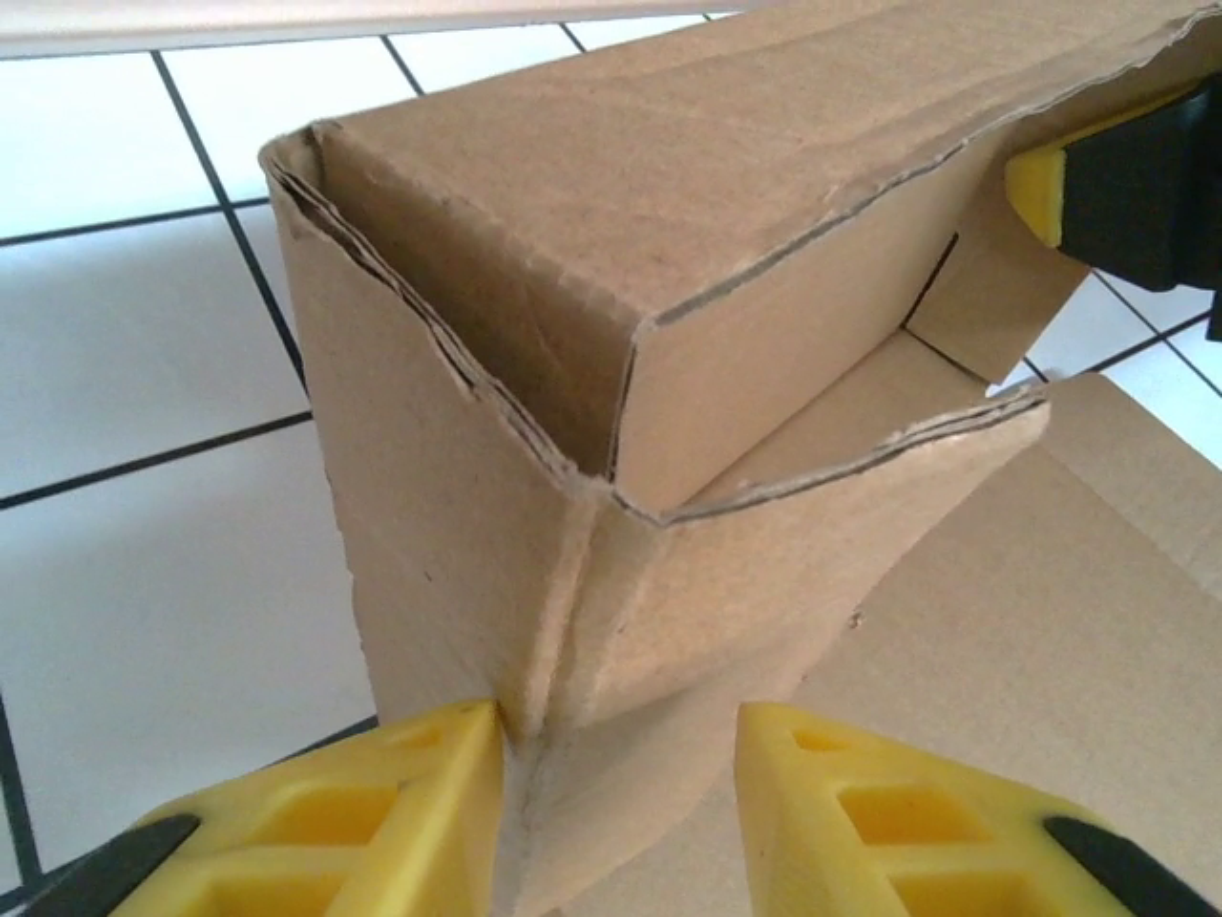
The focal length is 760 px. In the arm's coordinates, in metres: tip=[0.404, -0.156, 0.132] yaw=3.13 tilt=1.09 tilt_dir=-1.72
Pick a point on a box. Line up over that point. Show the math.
Box: at (596, 511)
Spot straight below the gripper: (618, 738)
Gap right in the picture ≈ -0.013 m
Gap up in the picture ≈ 0.008 m
Picture right, in the arm's axes = (cos(yaw), sin(yaw)) = (cos(3.13), sin(3.13)) = (-1.000, 0.012)
Picture up, in the arm's axes = (-sin(yaw), cos(yaw)) = (-0.012, -1.000)
Move = gap right × picture right + gap up × picture up = -0.013 × (-1.000, 0.012) + 0.008 × (-0.012, -1.000) = (0.013, -0.008) m
New position = tip + move = (0.404, -0.156) + (0.013, -0.008) = (0.417, -0.164) m
Length of the move = √(0.013² + (-0.008)²) = 0.015 m
Already lined up (within 0.02 m)? 0.015 < 0.02, so yes
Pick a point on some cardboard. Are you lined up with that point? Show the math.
Cardboard: at (1037, 648)
Spot straight below the gripper: (618, 738)
Gap right in the picture ≈ 0.185 m
Gap up in the picture ≈ 0.074 m
Picture right, in the arm's axes = (cos(yaw), sin(yaw)) = (cos(3.13), sin(3.13)) = (-1.000, 0.012)
Picture up, in the arm's axes = (-sin(yaw), cos(yaw)) = (-0.012, -1.000)
Move = gap right × picture right + gap up × picture up = 0.185 × (-1.000, 0.012) + 0.074 × (-0.012, -1.000) = (-0.186, -0.072) m
New position = tip + move = (0.404, -0.156) + (-0.186, -0.072) = (0.218, -0.228) m
Length of the move = √((-0.186)² + (-0.072)²) = 0.199 m
Lined up (within 0.02 m)? 0.199 ≥ 0.02, so no
